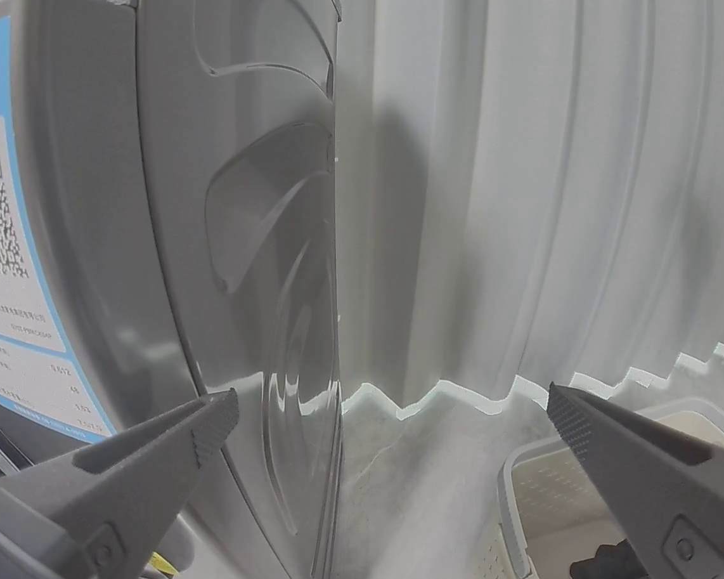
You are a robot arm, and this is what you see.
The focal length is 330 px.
Tell me the distance from the camera to the spot at x=662, y=47. Answer in millimeters. Leave out the unit. 421
Tell me the distance from the camera to the spot at x=303, y=211. Answer in millimeters. Leave out the unit. 250
How much farther from the viewer is the spot at x=639, y=215 than the spot at x=543, y=159? Answer in millimeters. Leave out the unit. 86
What's the distance between the spot at x=504, y=439 and the spot at x=588, y=2? Answer in millimeters. Leave out the unit. 985
Tell me how far into the scene the spot at x=544, y=387 sits, measured from the camera. Answer in millimeters. Leave out the unit. 830
What is the true 3D distance from the spot at x=639, y=215 to the spot at x=303, y=211? Answer in millimeters. Leave out the unit. 794
